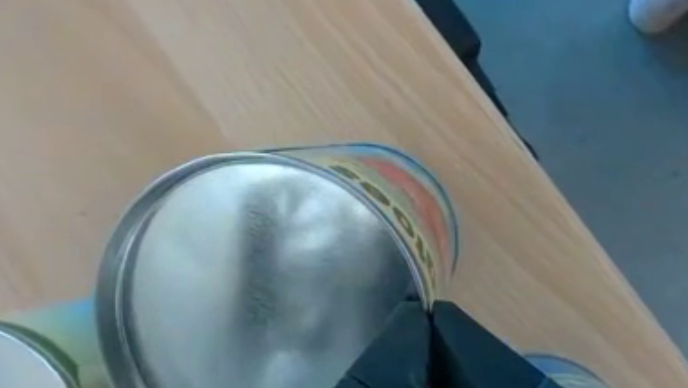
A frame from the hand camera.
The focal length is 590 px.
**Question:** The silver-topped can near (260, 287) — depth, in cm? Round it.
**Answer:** 12 cm

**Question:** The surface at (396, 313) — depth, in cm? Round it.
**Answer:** 10 cm

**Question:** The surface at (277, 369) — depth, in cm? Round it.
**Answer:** 12 cm

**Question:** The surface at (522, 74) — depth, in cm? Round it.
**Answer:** 117 cm

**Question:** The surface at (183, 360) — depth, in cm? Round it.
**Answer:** 12 cm

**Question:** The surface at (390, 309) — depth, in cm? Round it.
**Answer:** 11 cm

